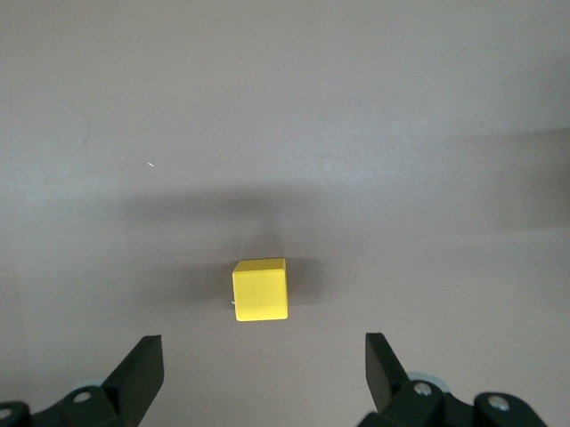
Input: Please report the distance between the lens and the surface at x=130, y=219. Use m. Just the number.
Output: 0.367
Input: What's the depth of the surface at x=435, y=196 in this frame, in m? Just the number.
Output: 0.357
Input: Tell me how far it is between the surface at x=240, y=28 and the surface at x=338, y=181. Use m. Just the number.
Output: 0.184
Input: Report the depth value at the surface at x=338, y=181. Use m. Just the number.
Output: 0.358
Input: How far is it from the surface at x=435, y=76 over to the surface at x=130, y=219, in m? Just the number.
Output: 0.350
